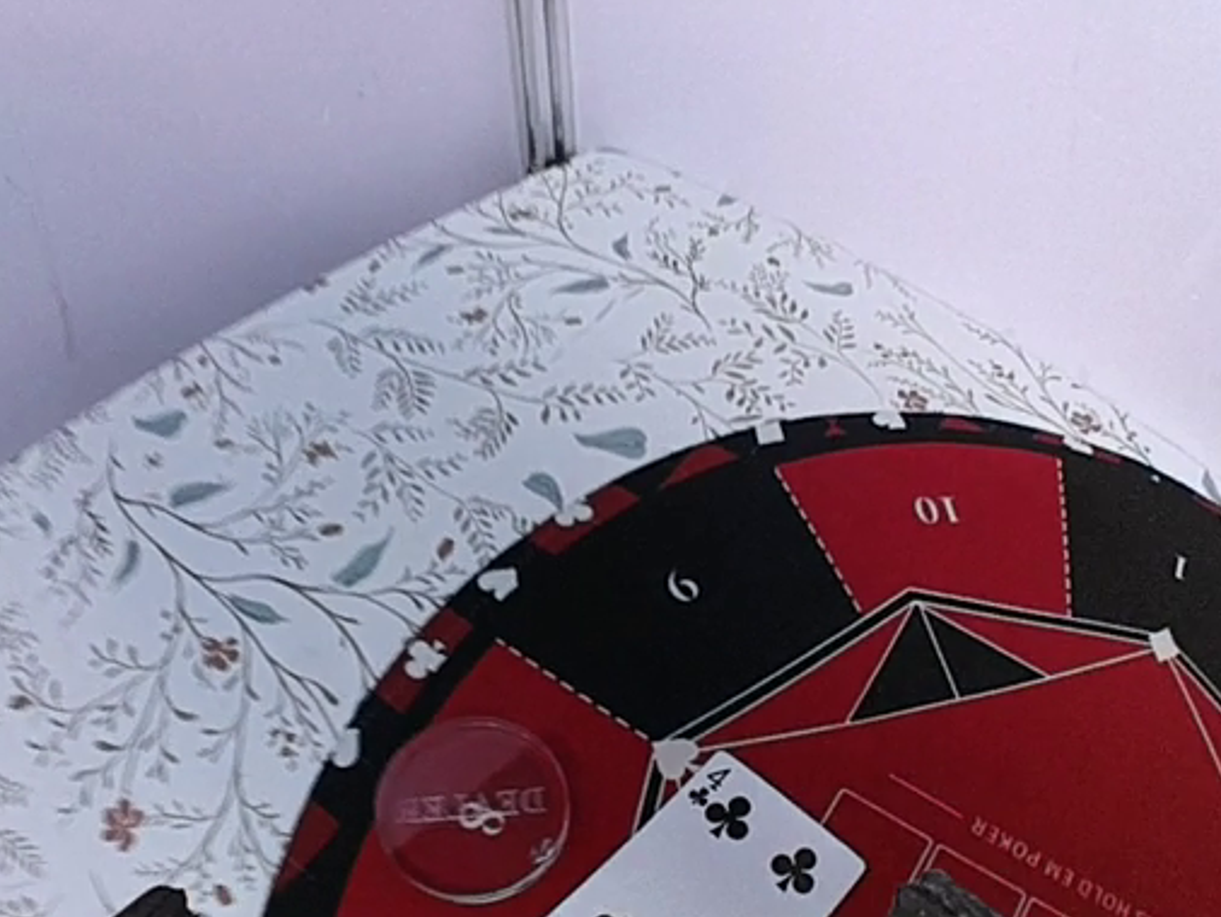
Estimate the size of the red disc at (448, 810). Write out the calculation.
Actual size ~ 5.9 cm
Opposite edges: (377, 810), (568, 810)
Size in pixels = 568 - 377 = 191 px
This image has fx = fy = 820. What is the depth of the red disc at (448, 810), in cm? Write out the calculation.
Depth = focal length * actual size / size in pixels = 820 * 5.9 / 191 = 25.3 cm
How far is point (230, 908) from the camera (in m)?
0.231
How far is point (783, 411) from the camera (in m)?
0.354
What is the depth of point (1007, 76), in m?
0.298
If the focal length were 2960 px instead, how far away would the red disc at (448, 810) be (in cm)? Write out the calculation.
Depth = focal length * actual size / size in pixels = 2960 * 5.9 / 191 = 91.4 cm
